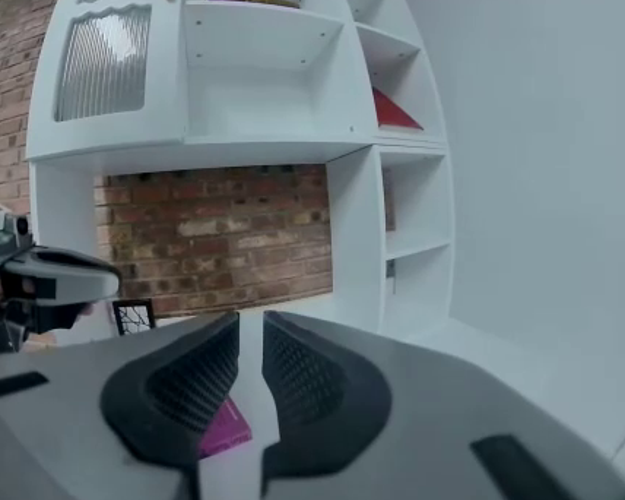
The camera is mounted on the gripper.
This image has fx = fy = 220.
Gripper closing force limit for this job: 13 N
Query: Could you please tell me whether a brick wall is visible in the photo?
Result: Yes, it is.
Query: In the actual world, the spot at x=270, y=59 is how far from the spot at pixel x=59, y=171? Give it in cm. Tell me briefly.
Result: 63.1 centimeters or so.
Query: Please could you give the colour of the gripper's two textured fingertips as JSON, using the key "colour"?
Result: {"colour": "black"}
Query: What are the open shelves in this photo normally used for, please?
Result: Storing or displaying items
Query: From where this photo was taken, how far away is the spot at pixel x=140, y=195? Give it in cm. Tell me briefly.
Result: Close to 50.3 centimeters.
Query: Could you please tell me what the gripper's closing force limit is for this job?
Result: The gripper's closing force limit is 13 N.
